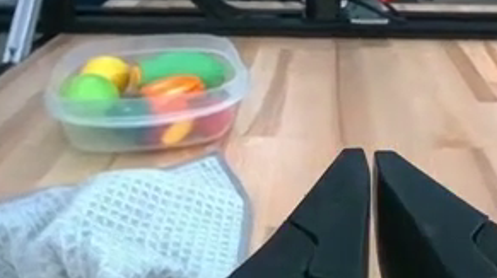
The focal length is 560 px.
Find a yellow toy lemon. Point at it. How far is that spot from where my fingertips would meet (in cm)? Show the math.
Where the fingertips would meet: pixel (385, 174), depth: about 10.9 cm
Yellow toy lemon: pixel (103, 65), depth: about 48.0 cm
Ahead = object depth - fingertip depth = 48.0 - 10.9 = 37.1 cm
Right of the fingertips: about -20.7 cm
Down from the fingertips: about -3.0 cm
Distance = sqrt(ahead^2 + right^2 + down^2) = sqrt(37.1^2 + (-20.7)^2 + (-3.0)^2) = 42.6 cm
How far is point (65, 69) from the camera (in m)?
0.53
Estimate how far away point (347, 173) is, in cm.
9.4
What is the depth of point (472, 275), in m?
0.06
